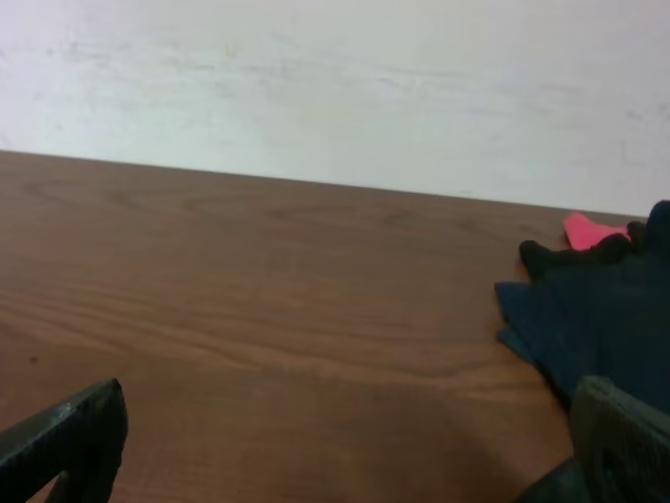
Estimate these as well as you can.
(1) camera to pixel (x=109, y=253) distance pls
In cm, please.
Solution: ~44.3 cm.
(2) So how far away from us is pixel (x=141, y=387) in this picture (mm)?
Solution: ~307 mm.
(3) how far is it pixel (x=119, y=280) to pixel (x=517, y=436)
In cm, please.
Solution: ~34.6 cm.
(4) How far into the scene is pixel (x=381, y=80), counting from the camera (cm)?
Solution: ~53.2 cm.
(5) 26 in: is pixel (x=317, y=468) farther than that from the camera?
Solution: No.
